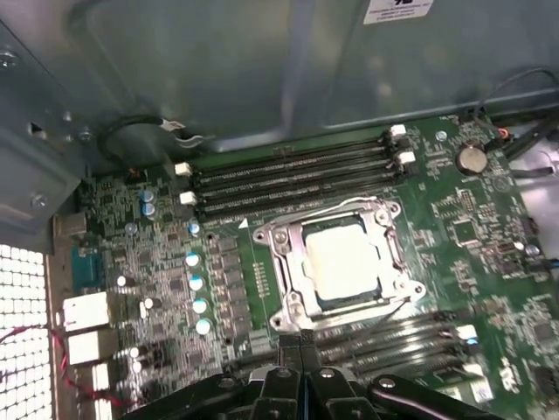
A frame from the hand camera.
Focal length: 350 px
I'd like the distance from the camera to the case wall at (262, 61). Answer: roughly 16.7 cm
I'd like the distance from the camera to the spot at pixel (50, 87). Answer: roughly 14.7 cm
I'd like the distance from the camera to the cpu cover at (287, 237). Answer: roughly 22.4 cm
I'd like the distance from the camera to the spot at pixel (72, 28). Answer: roughly 12.7 cm
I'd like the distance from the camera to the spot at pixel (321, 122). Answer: roughly 23.6 cm
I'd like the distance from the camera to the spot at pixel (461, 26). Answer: roughly 17.1 cm
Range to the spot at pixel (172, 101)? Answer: roughly 18.2 cm
